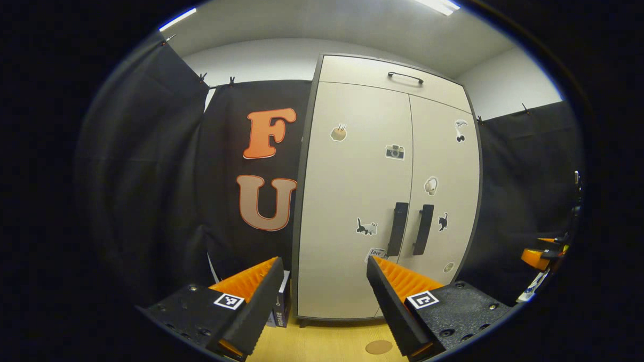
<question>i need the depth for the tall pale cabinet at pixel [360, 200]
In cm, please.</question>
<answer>That's 36.4 cm.</answer>
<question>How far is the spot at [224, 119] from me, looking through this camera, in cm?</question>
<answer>Its depth is about 85.4 cm.</answer>
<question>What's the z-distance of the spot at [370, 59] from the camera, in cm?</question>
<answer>Around 40.8 cm.</answer>
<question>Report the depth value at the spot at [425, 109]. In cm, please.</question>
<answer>It's 37.8 cm away.</answer>
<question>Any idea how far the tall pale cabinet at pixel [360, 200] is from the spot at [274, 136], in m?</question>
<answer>That's roughly 0.679 m.</answer>
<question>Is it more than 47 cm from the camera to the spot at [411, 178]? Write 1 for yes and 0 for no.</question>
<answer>0</answer>
